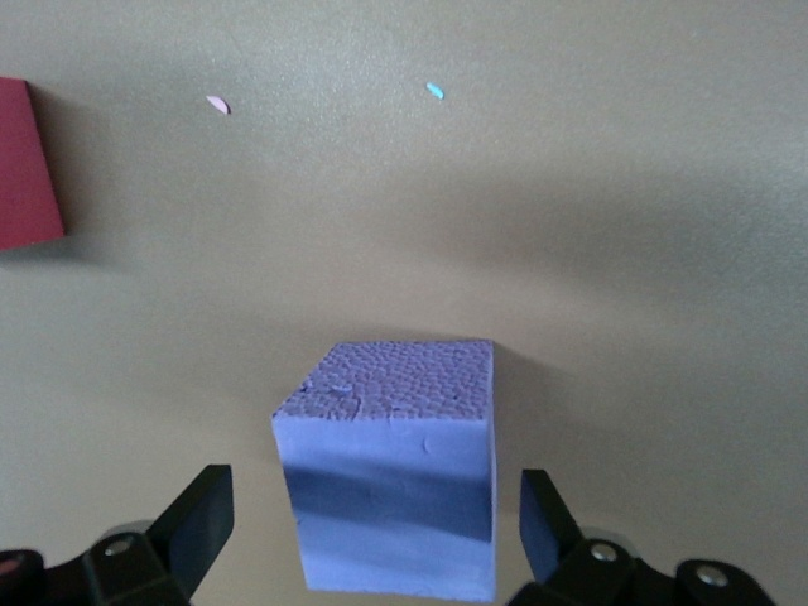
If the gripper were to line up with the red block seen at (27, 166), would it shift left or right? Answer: left
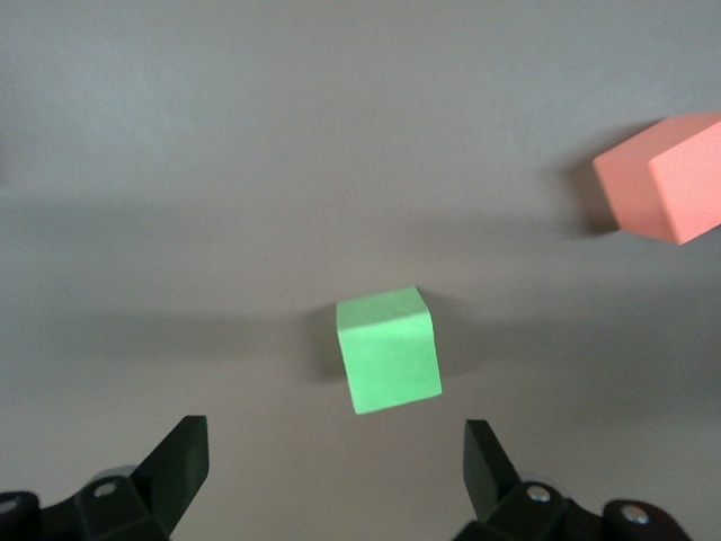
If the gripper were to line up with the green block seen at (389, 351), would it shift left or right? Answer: right
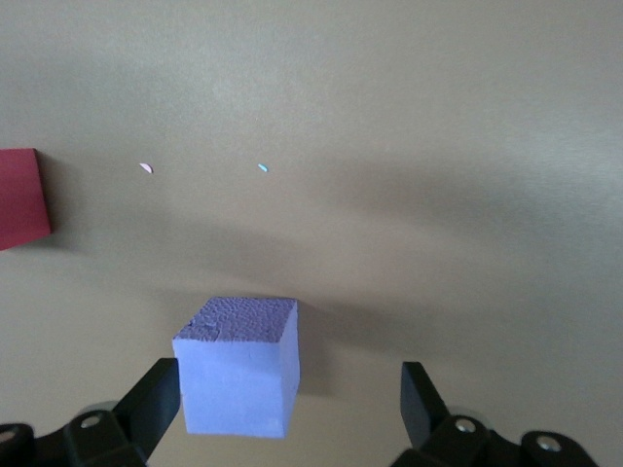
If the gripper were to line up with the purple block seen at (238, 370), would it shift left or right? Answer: left
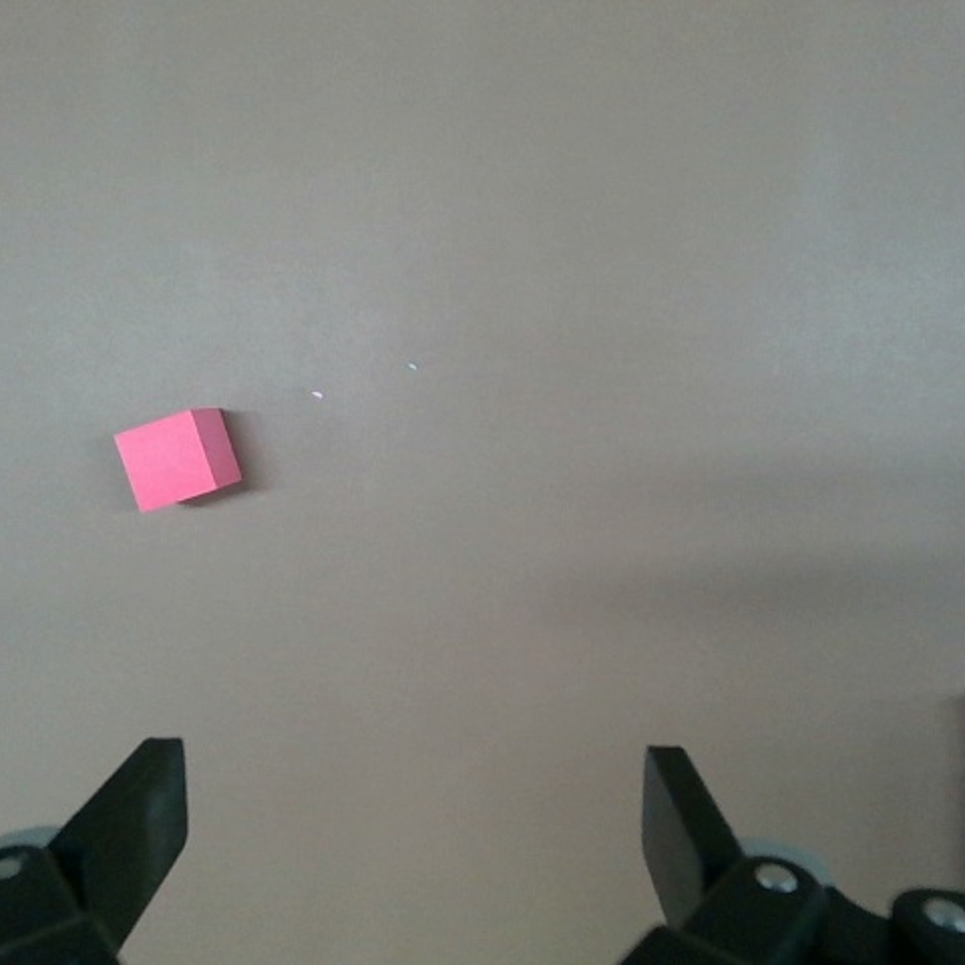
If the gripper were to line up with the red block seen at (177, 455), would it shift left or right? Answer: left
